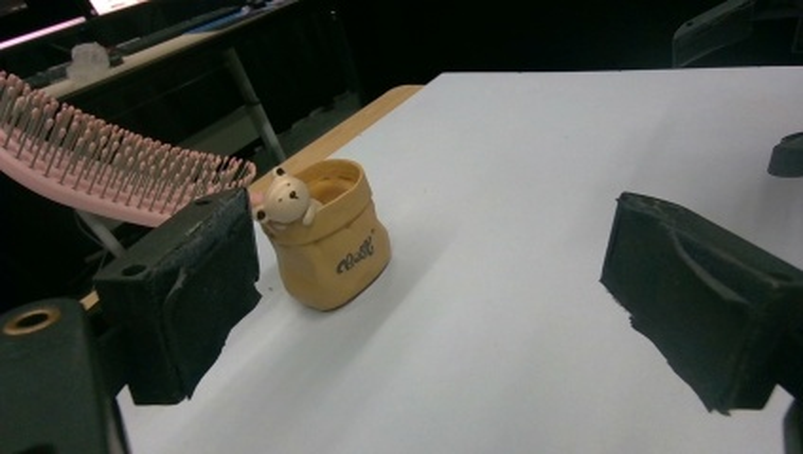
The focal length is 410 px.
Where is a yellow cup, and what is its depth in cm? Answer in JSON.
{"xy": [332, 235], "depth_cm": 26.1}
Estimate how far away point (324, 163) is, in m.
0.305
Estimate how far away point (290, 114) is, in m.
2.369
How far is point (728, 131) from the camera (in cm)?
34.1
